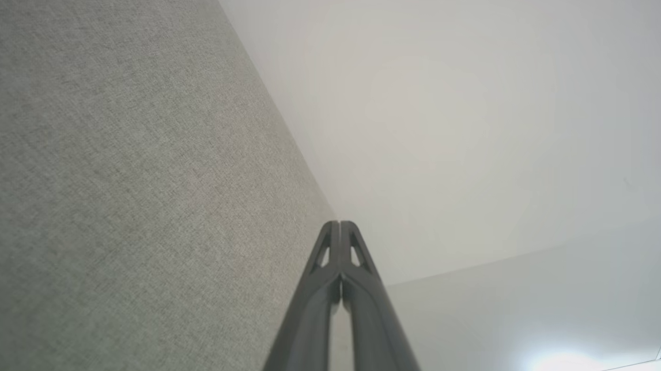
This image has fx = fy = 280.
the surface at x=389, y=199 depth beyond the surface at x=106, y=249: 0.526 metres
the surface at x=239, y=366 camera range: 0.198 metres
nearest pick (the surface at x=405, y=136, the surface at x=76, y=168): the surface at x=76, y=168
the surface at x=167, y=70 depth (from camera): 0.222 metres
